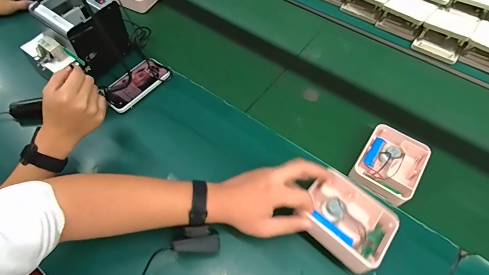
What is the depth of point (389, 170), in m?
0.55
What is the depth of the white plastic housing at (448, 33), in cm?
75.2
